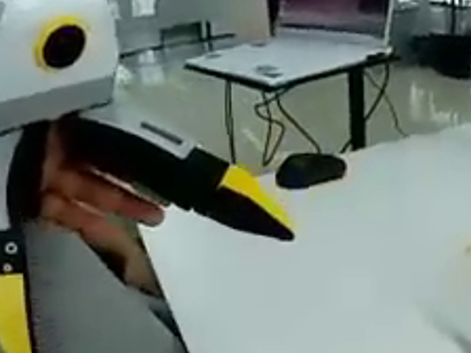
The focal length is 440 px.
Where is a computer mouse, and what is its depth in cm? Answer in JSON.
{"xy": [301, 169], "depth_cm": 61.1}
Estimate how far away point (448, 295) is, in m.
0.379
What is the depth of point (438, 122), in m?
3.176
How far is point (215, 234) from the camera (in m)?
0.517
